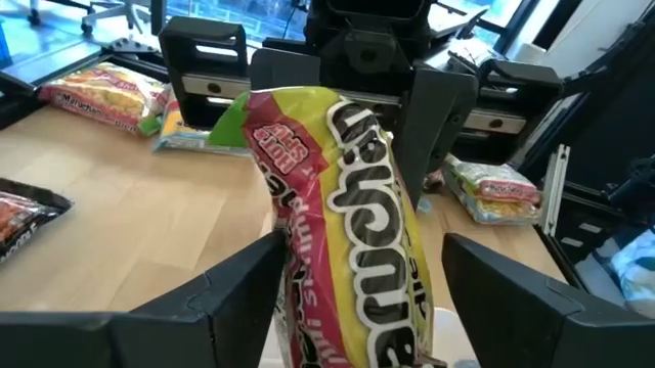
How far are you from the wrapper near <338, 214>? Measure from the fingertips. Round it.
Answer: The distance separating the wrapper near <338, 214> from the fingertips is 3 cm.
